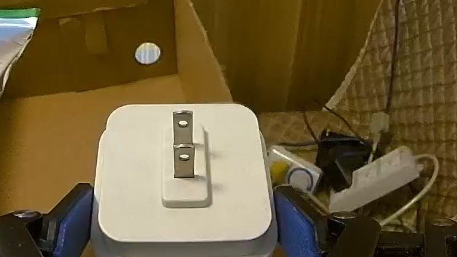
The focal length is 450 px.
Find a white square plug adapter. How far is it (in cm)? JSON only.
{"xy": [183, 209], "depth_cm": 12.0}
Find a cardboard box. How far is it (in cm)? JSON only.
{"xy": [77, 69], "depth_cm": 42.9}
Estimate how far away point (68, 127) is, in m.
0.410
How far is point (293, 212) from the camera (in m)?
0.111
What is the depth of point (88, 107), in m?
0.429
